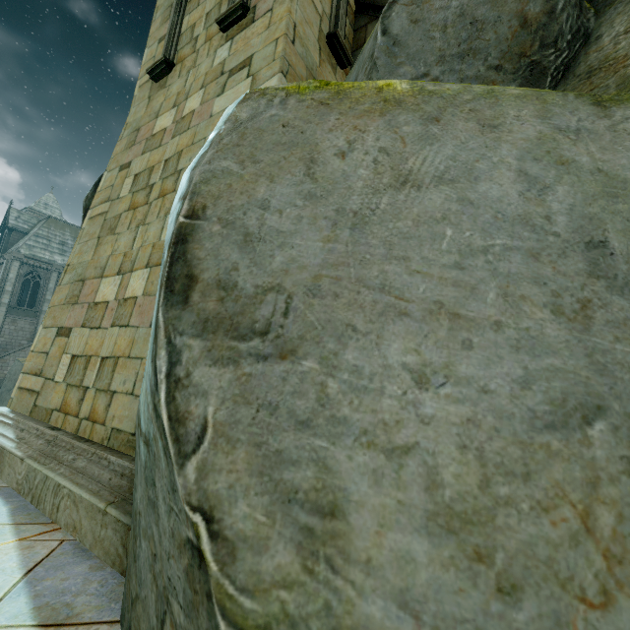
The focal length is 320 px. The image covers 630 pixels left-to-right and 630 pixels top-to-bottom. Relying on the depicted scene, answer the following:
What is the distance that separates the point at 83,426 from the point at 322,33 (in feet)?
18.1

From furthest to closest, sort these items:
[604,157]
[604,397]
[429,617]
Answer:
[604,157]
[604,397]
[429,617]

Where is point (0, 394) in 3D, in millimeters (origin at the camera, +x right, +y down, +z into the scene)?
(-25413, 6403, 25453)

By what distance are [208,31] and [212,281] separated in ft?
17.7

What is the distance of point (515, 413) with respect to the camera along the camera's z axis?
79 cm

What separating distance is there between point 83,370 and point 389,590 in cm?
392

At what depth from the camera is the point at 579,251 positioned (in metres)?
0.94

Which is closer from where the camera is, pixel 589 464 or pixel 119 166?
pixel 589 464

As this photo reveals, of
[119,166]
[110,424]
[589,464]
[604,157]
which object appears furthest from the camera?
[119,166]

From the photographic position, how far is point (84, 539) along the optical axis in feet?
7.09

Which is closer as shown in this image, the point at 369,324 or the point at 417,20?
the point at 369,324

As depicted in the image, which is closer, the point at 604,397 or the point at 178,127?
the point at 604,397

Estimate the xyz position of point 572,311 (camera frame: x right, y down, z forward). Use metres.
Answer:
(0.71, -0.01, 0.87)

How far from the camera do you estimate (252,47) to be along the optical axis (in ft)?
12.2

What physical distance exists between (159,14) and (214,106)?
391 centimetres

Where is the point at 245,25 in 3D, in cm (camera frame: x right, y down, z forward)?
(-88, -369, 401)

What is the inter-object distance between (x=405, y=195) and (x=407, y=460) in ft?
2.69

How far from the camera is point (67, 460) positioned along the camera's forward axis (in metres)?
2.72

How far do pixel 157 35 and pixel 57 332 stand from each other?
17.6 ft

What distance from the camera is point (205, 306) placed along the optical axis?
103 centimetres

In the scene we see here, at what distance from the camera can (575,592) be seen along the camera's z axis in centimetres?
64

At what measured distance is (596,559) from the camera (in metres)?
0.66

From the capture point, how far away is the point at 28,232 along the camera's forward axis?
36500mm
